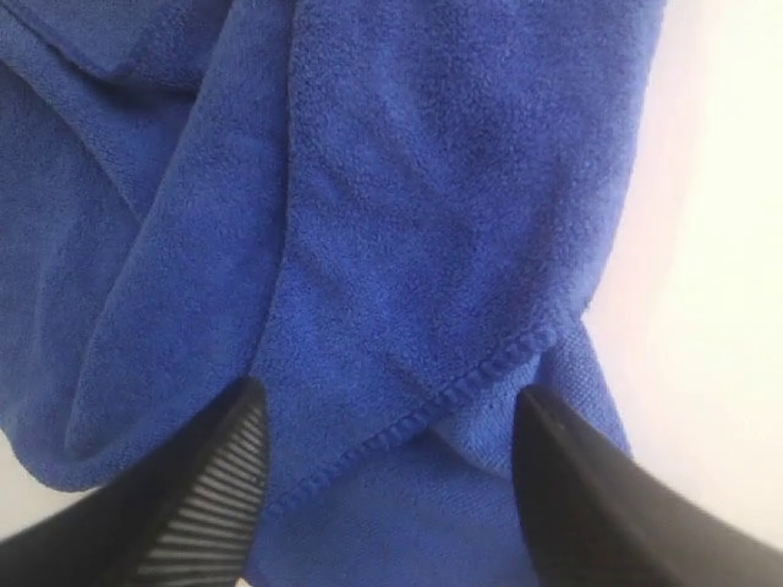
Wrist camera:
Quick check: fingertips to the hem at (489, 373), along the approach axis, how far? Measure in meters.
0.034
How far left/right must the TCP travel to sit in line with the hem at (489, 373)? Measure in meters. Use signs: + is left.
-0.027
